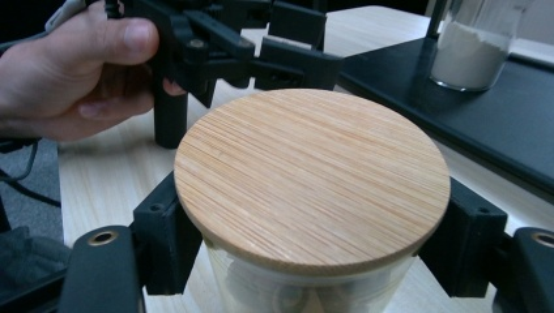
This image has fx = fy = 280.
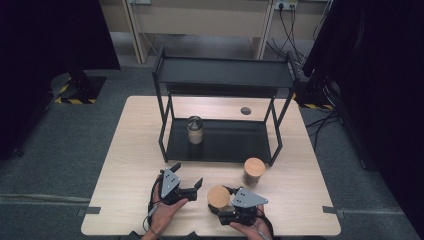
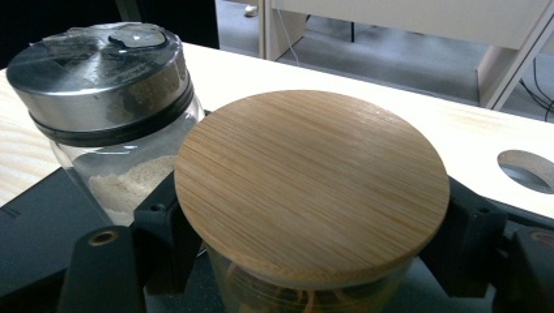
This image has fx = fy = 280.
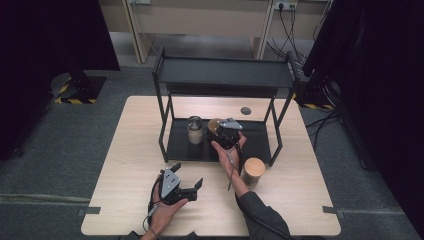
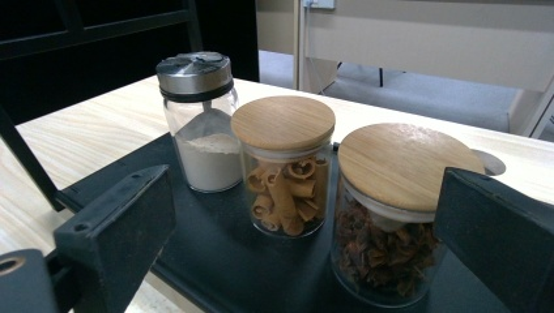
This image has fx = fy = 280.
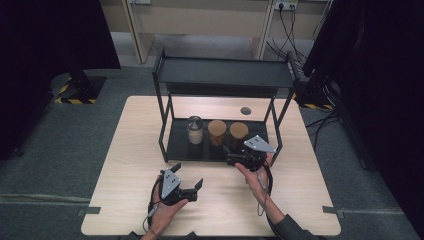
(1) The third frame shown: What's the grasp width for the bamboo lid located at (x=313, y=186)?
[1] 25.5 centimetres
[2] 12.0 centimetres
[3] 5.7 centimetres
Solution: [3]
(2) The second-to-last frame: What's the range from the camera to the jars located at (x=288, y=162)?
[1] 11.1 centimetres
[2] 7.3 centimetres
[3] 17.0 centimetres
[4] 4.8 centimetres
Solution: [3]
